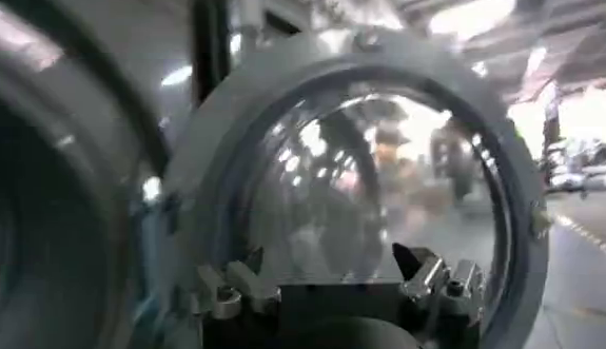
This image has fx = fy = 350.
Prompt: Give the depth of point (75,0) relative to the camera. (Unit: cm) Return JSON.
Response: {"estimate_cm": 35.2}

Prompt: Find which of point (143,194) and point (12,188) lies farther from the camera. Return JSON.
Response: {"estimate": "point (143,194)"}

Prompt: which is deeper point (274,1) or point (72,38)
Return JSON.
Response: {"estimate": "point (274,1)"}

